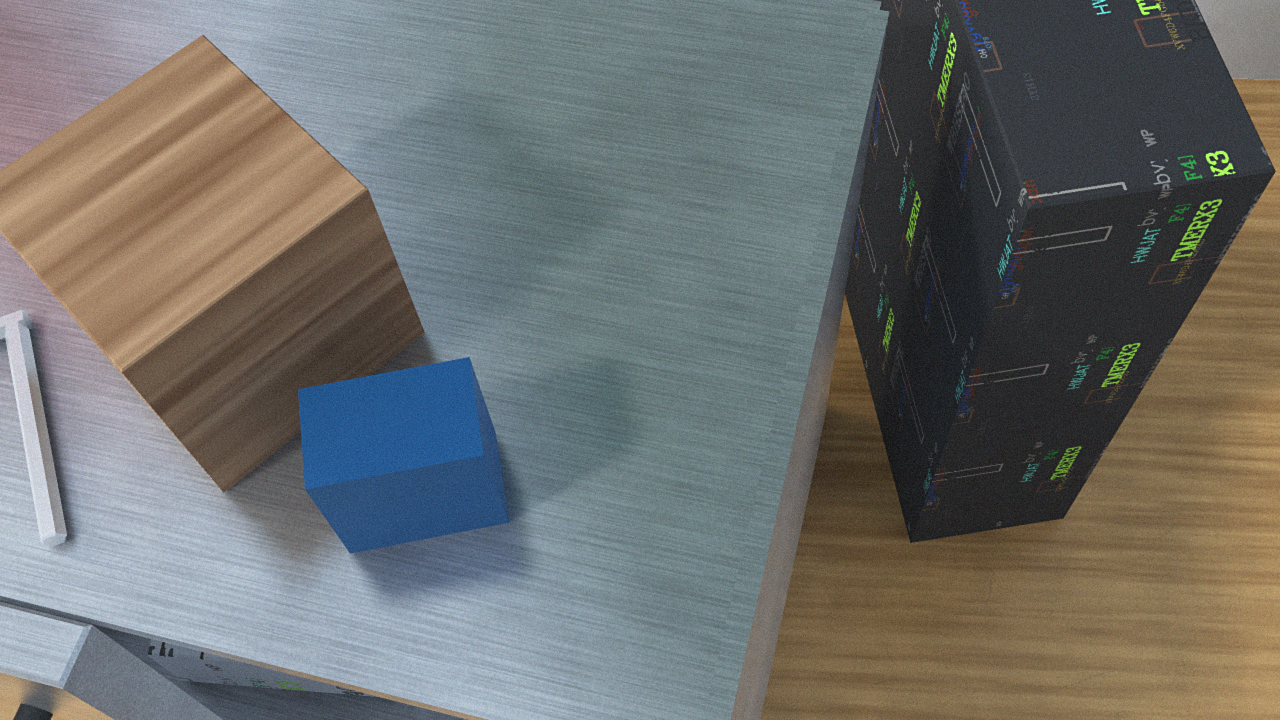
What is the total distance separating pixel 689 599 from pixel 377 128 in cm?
14.8

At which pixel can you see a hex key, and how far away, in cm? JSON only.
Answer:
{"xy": [34, 427], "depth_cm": 29.7}

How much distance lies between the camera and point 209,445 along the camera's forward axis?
0.906 ft

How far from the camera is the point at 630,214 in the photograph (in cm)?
32.2

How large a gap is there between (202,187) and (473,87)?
0.100 meters

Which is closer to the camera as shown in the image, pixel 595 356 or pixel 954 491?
pixel 595 356

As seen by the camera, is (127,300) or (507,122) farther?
(507,122)

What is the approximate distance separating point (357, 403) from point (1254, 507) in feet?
1.331

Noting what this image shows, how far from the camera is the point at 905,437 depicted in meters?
0.506

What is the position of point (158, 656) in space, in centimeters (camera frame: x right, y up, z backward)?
(-17.5, -10.8, -48.1)

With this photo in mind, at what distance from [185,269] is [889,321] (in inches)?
12.19

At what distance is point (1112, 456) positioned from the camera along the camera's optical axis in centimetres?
54.2

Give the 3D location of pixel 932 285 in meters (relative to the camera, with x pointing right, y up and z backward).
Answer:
(0.095, 0.024, -0.430)

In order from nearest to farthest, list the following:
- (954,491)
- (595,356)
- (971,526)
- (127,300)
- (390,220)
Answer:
(127,300)
(595,356)
(390,220)
(954,491)
(971,526)

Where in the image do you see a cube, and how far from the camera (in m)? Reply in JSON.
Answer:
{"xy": [210, 255], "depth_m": 0.253}

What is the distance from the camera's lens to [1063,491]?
1.648 feet

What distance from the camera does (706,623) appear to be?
0.272 meters

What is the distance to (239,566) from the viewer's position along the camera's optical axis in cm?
28.4

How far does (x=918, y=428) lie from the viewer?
482mm
